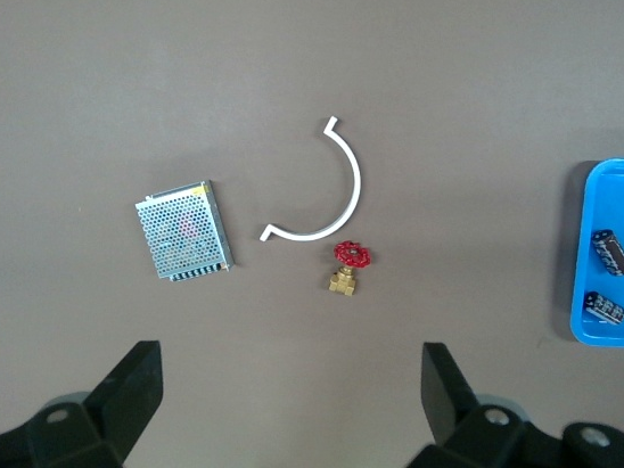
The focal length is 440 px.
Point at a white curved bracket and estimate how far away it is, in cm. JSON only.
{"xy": [271, 229], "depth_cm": 61.6}
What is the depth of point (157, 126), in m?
0.63
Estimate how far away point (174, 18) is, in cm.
60.6
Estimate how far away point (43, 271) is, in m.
0.66
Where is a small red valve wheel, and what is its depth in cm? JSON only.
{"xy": [350, 252], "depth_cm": 61.0}
